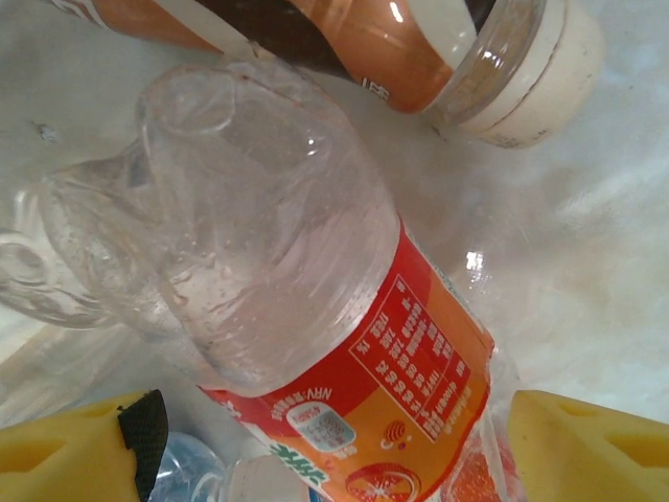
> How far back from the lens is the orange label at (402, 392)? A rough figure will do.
0.07 meters
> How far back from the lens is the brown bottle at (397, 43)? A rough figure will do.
0.07 meters
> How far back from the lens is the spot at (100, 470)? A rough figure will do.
0.07 meters
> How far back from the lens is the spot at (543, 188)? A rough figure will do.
0.12 meters
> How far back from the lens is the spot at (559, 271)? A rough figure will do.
0.13 meters
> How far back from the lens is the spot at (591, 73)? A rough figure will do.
0.08 meters
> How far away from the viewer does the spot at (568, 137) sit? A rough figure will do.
0.11 meters
